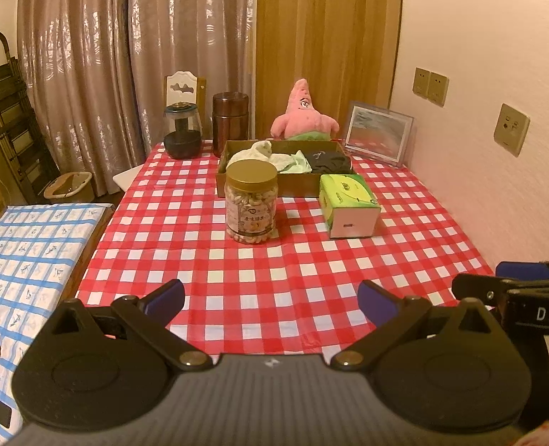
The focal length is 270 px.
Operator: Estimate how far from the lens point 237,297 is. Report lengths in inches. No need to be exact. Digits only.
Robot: 16
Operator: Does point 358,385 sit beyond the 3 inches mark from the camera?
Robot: No
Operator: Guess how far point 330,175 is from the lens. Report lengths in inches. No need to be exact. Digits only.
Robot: 23
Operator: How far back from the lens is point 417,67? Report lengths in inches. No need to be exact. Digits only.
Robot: 26
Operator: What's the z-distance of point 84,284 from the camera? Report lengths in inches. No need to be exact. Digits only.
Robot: 15
